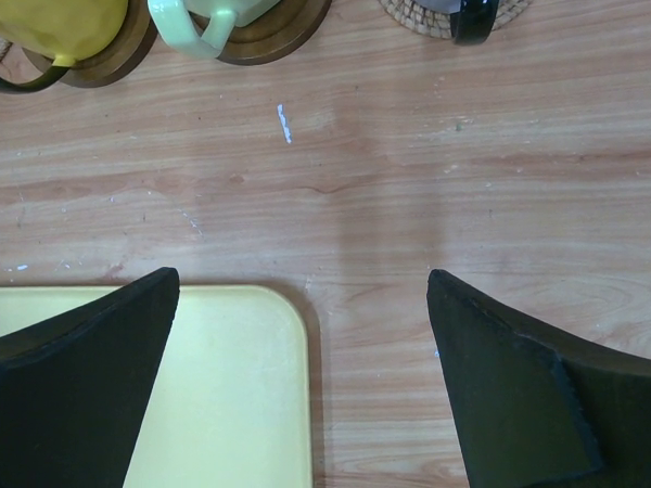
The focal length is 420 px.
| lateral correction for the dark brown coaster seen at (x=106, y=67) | Left |
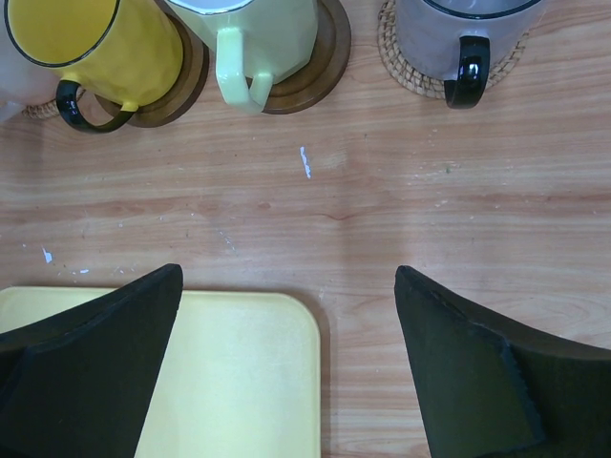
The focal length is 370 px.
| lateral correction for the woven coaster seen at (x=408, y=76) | Right |
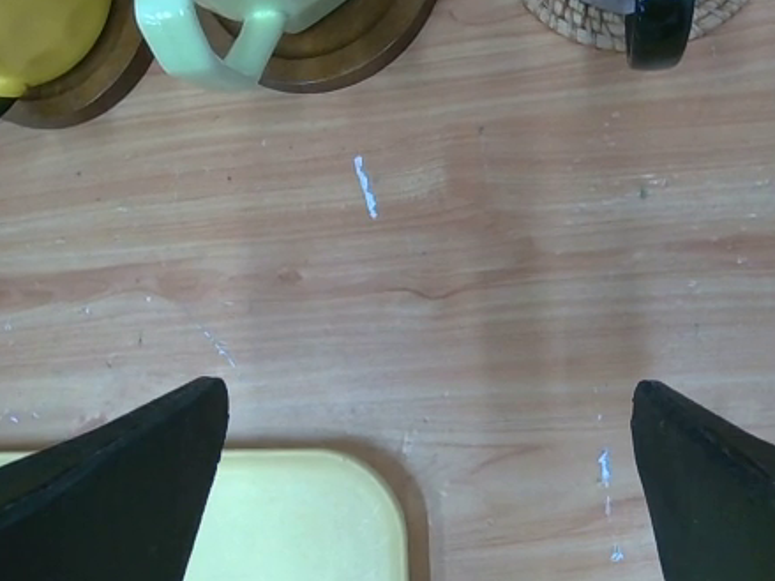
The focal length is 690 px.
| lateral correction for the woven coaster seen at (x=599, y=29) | Right |
